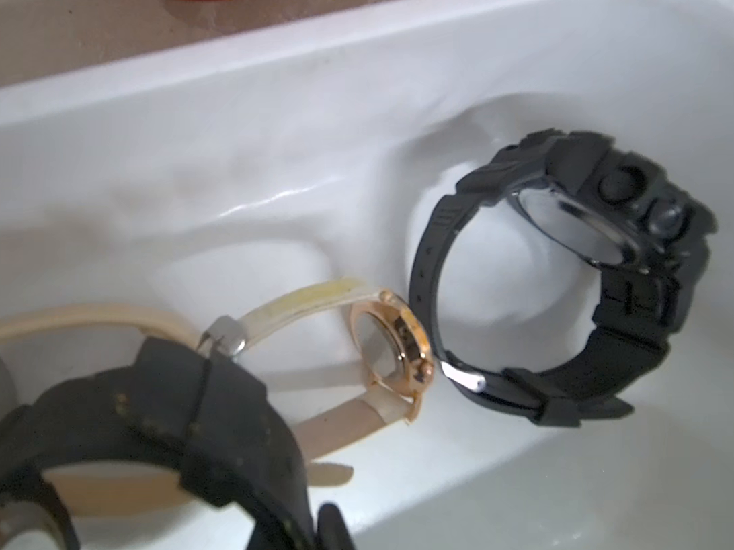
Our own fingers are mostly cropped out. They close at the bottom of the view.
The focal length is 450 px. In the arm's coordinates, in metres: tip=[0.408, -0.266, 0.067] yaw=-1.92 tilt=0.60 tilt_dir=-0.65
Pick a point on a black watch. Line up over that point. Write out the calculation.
Black watch: pixel (595, 194)
Where the gripper would land: (277, 463)
Error right in the picture: about 0.072 m
Error up in the picture: about 0.068 m
Picture right, in the arm's axes = (cos(yaw), sin(yaw)) = (cos(-1.92), sin(-1.92)) = (-0.342, -0.940)
Picture up, in the arm's axes = (-sin(yaw), cos(yaw)) = (0.940, -0.342)
Move = error right * picture right + error up * picture up = 0.072 * (-0.342, -0.940) + 0.068 * (0.940, -0.342) = (0.039, -0.091) m
Target = tip + move = (0.408, -0.266) + (0.039, -0.091) = (0.447, -0.357) m
Distance to move = sqrt(0.039^2 + (-0.091)^2) = 0.099 m
Lined up before moving (within 0.02 m)? 0.099 >= 0.02, so no
